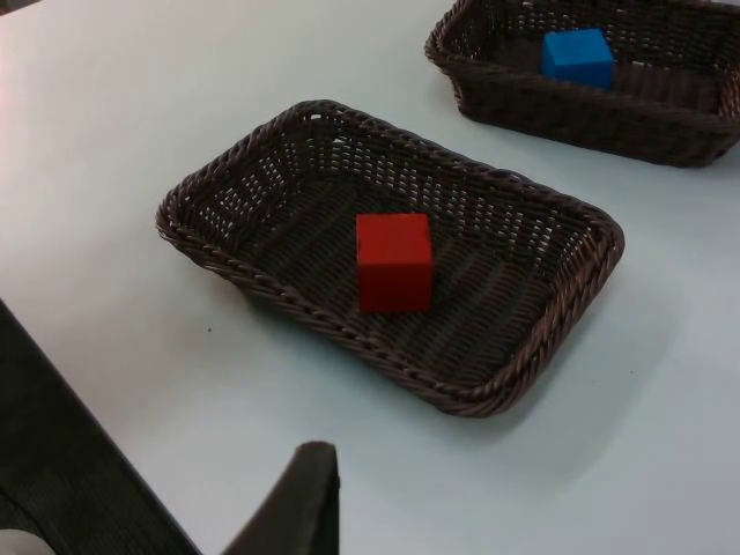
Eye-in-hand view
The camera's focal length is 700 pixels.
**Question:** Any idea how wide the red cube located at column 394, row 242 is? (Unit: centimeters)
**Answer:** roughly 4.9 cm

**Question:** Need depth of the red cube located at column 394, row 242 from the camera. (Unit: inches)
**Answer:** roughly 18.6 in

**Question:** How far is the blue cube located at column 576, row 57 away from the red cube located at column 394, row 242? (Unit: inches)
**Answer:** roughly 10.6 in

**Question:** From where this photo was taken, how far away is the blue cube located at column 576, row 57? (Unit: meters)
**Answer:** roughly 0.607 m

